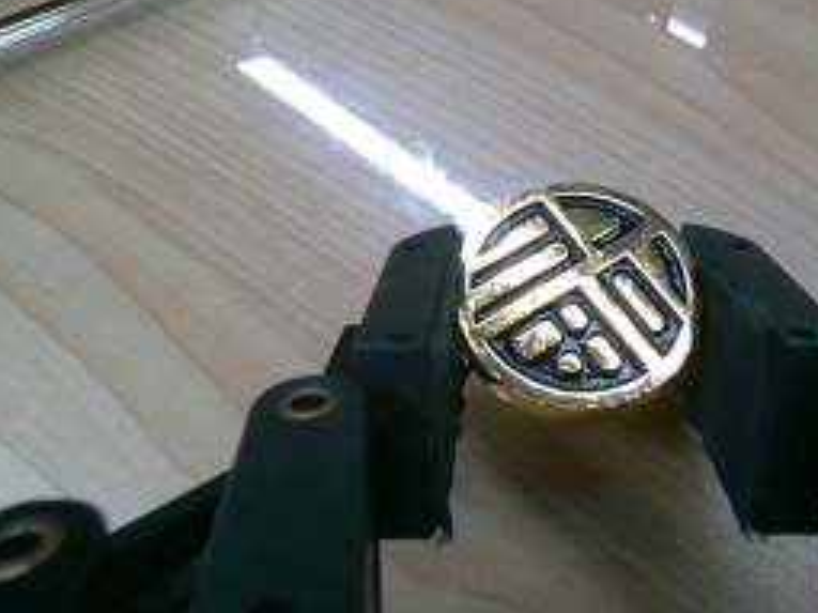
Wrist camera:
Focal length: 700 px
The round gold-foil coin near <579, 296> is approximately 0.027 m in width.
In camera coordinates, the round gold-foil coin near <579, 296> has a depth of 0.084 m.
